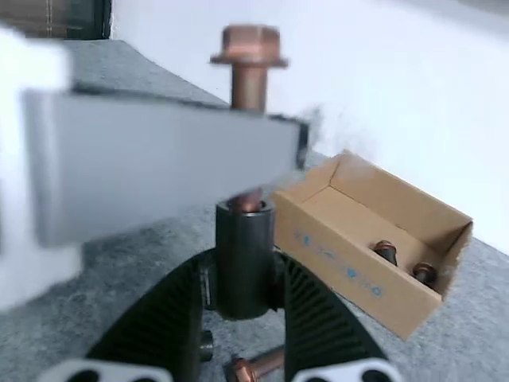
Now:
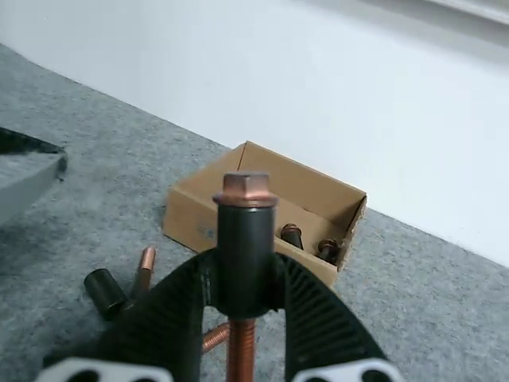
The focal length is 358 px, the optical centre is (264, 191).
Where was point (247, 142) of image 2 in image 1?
[345, 150]
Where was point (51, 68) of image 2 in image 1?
[164, 66]
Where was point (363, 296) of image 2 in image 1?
[460, 330]
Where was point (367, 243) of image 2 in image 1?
[466, 273]
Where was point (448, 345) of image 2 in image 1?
out of view
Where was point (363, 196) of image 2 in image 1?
[469, 221]
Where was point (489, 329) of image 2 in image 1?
out of view
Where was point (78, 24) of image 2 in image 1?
[193, 27]
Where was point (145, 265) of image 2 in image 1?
hidden
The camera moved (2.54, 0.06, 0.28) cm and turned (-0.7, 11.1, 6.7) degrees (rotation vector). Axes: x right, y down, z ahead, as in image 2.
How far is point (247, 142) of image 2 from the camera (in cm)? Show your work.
Match in image 1: (345, 150)
Lens distortion: small
Without the rotation = (345, 150) rotated by (0.7, -11.1, -6.7) degrees = (269, 142)
Disparity in x = 269 - 247 = 22 px
Pixels from centre = 269 - 264 = 5 px
Depth = (focal length * move right - pixels from centre * move ahead) / disparity = (358 * 2.54 - 5 * 0.28) / 22 = (909.32 - 1.4) / 22 = 907.92 / 22 = 41.3 cm
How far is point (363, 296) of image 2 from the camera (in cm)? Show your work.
Match in image 1: (460, 330)
Lens distortion: small
Without the rotation = (460, 330) rotated by (0.7, -11.1, -6.7) degrees = (390, 296)
Disparity in x = 390 - 363 = 27 px
Pixels from centre = 390 - 264 = 126 px
Depth = (focal length * move right - pixels from centre * move ahead) / disparity = (358 * 2.54 - 126 * 0.28) / 27 = (909.32 - 35.28) / 27 = 874.04 / 27 = 32.4 cm
